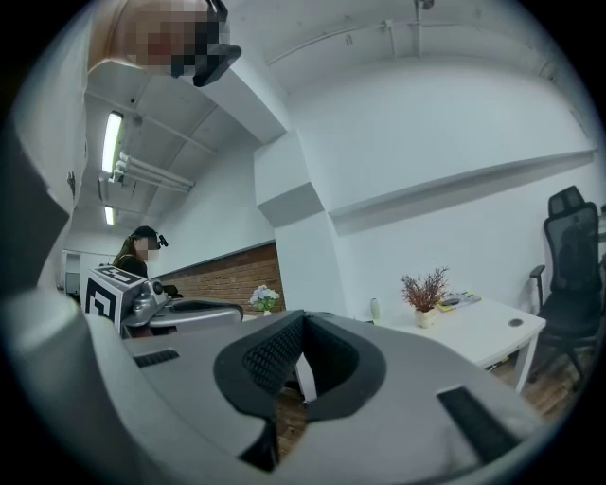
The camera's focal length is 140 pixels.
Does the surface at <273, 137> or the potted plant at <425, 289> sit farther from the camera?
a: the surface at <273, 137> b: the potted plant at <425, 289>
a

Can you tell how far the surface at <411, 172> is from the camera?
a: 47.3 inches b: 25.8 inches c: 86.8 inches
b

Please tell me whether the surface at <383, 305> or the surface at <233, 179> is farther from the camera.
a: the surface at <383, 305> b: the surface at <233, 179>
b

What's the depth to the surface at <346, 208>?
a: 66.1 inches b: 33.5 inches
b

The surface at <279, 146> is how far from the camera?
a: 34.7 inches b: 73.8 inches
a

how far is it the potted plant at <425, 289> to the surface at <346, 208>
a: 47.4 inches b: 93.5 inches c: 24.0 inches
c

